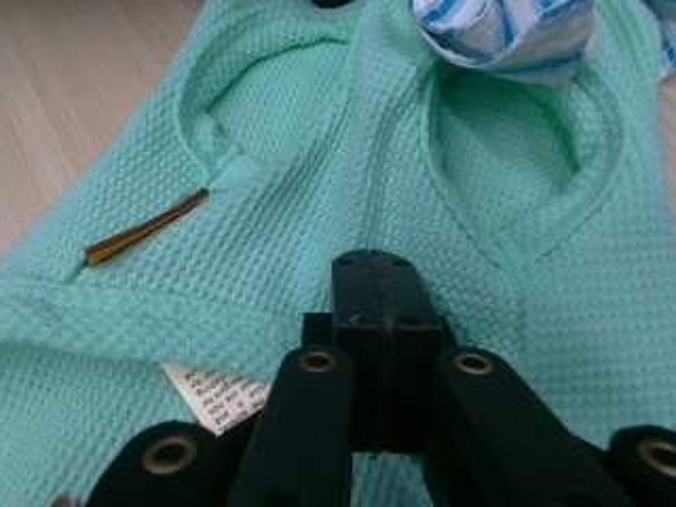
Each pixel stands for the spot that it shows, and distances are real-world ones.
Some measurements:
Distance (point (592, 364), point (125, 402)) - 0.10 m
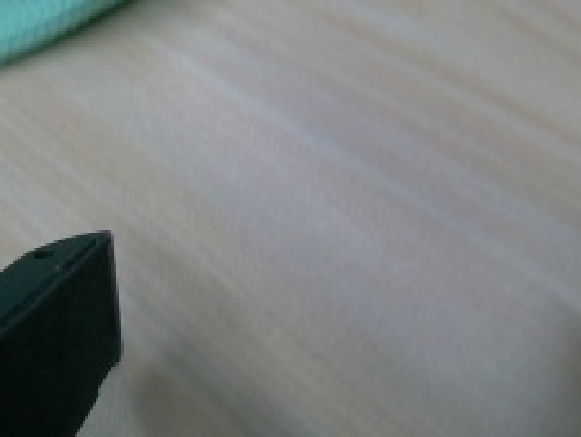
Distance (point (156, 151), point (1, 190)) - 0.03 m
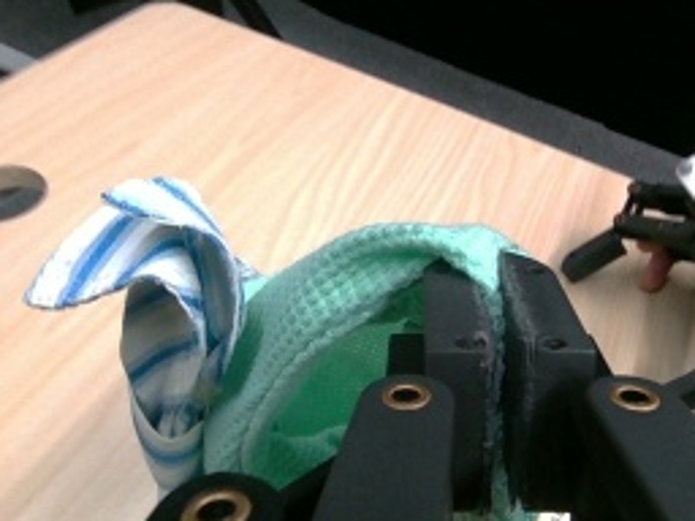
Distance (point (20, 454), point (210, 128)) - 0.24 m
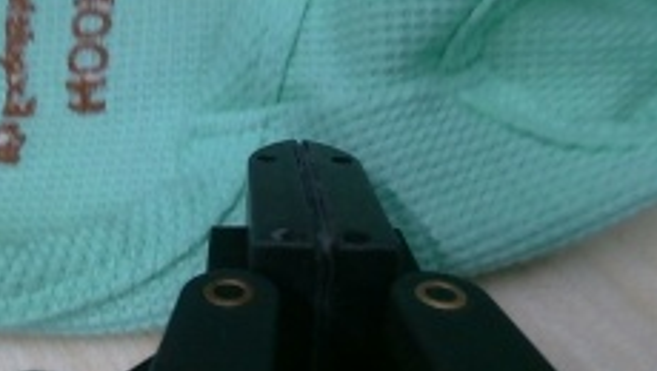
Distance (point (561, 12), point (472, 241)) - 0.04 m
